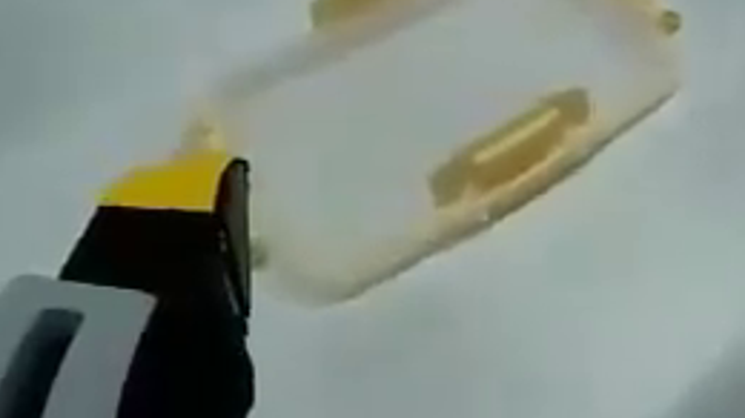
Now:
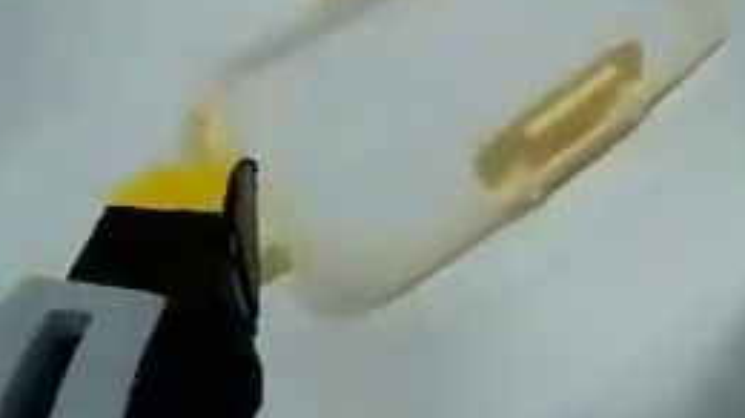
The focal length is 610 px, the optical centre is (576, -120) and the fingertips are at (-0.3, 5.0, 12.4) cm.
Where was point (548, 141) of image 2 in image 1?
[496, 169]
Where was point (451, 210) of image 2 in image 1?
[409, 224]
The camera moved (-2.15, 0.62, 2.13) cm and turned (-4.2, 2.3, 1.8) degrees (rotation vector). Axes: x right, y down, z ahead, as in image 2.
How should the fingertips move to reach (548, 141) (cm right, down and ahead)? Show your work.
Match in image 1: (496, 169)
Lens distortion: too large to triangulate
Depth by eye ≈ 15.5 cm
Right of the camera ≈ -0.8 cm
Down from the camera ≈ 7.1 cm
From the fingertips = (right, down, depth) - fingertips = (-0.8, 7.1, 15.5) - (-0.3, 5.0, 12.4) = (-0.5, 2.1, 3.1) cm
Would the fingertips close on that exact spot? no
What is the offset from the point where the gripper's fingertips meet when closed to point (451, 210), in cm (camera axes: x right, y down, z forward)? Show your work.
Match in image 1: (409, 224)
Lens distortion: too large to triangulate
Depth by eye ≈ 15.5 cm
Right of the camera ≈ -3.6 cm
Down from the camera ≈ 9.5 cm
From the fingertips = (right, down, depth) - fingertips = (-3.6, 9.5, 15.5) - (-0.3, 5.0, 12.4) = (-3.3, 4.5, 3.1) cm
Would the fingertips close on that exact spot? no
